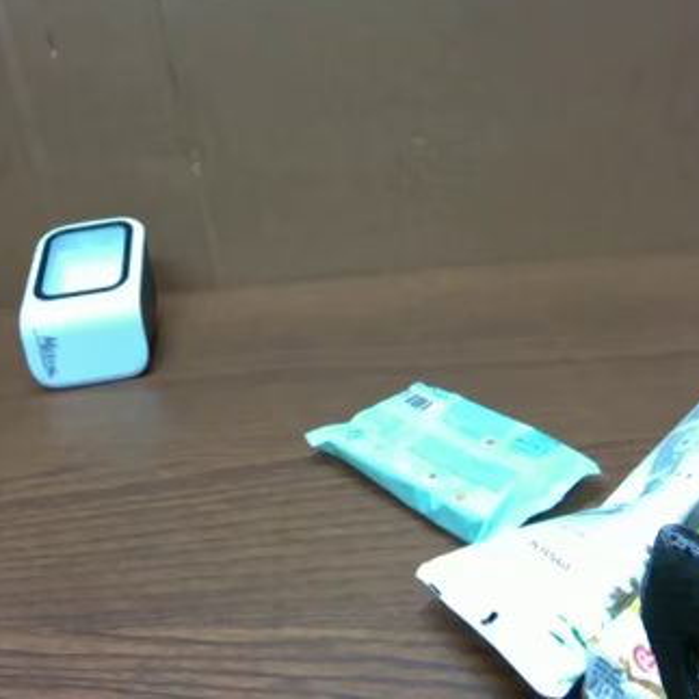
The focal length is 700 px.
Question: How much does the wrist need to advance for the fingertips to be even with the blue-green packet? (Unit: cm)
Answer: 21.5 cm more.

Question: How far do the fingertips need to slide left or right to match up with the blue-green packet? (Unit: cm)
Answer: From here, 8.5 cm right.

